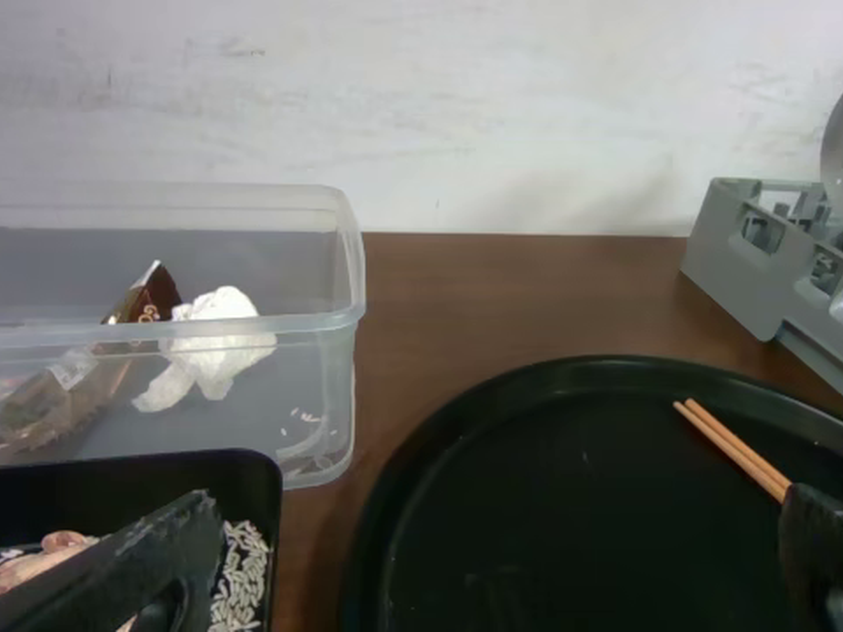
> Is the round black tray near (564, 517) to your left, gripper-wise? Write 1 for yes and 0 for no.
0
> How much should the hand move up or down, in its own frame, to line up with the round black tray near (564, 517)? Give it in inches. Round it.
down: 7
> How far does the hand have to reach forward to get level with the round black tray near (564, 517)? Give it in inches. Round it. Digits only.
6
